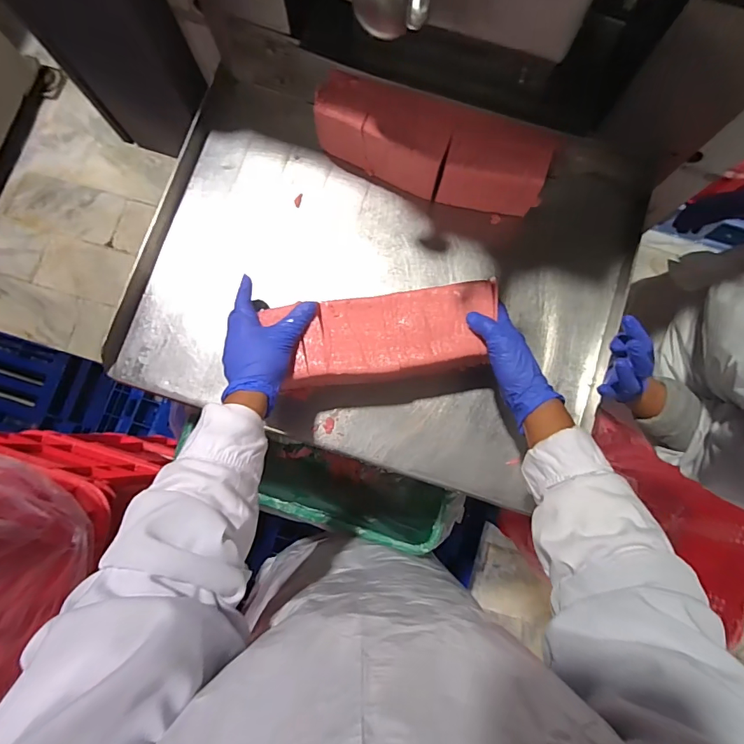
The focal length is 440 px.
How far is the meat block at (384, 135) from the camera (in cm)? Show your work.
Edges: (313, 111), (446, 154)
Actual size ≈ 18.5 cm
Size in pixels = √((446 - 313)² + (154 - 111)²) = 140 px
Depth = focal length · actual size / size in pixels = 440 · 18.5 / 140 = 58.1 cm
